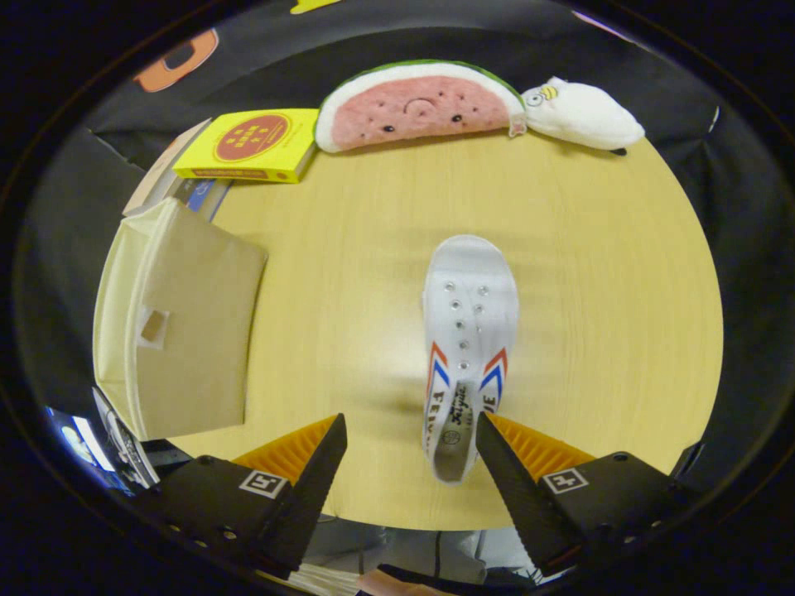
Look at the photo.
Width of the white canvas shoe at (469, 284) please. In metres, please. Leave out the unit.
0.062
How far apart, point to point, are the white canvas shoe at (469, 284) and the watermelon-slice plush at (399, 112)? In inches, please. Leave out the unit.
10.0
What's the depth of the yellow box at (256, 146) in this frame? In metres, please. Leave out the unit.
0.279
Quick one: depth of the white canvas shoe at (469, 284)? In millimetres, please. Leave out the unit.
212
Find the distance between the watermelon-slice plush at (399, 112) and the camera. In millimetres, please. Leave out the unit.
238
